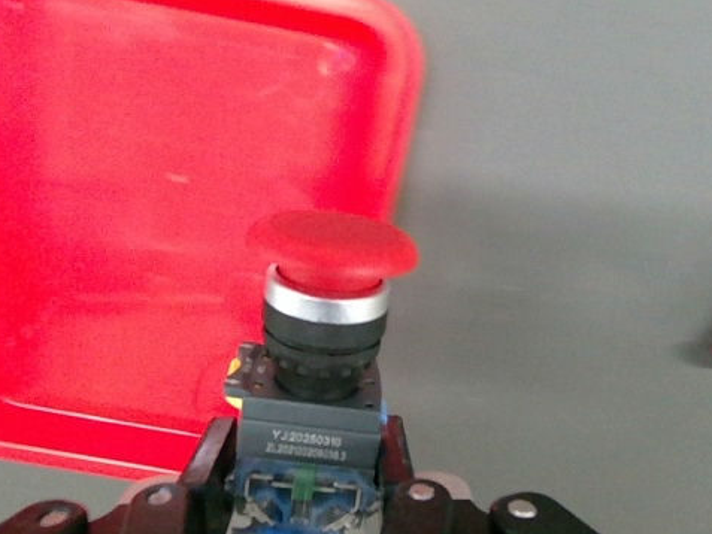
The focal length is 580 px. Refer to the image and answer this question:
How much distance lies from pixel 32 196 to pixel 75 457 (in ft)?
0.589

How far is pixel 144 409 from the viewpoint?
1.353 ft

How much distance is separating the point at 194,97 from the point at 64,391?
23.2cm

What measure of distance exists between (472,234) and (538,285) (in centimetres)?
5.7

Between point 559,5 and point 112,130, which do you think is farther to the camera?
point 112,130

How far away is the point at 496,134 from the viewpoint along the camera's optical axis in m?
0.342

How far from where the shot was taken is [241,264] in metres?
0.370

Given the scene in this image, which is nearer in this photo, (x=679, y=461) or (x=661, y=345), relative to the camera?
(x=661, y=345)

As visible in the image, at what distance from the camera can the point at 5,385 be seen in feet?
1.327

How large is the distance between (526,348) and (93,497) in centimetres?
34.3

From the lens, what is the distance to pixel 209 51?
1.055ft

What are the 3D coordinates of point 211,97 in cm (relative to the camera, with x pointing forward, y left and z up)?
(33.1, 8.4, 9.8)

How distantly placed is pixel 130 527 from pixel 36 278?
12.52 inches

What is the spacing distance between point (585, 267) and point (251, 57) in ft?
0.799

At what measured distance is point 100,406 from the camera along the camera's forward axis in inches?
16.21

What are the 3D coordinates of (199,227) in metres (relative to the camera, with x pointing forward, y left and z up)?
(0.360, 0.098, 0.025)

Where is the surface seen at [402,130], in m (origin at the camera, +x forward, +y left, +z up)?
(0.317, -0.025, 0.075)

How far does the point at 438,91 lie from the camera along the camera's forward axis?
0.333 metres

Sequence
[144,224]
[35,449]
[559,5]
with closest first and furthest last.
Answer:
[559,5] < [144,224] < [35,449]

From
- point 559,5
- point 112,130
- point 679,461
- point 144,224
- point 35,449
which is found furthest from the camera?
point 679,461

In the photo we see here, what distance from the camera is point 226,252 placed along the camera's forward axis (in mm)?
367

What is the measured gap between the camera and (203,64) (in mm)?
324

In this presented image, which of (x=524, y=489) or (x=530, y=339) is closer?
(x=530, y=339)
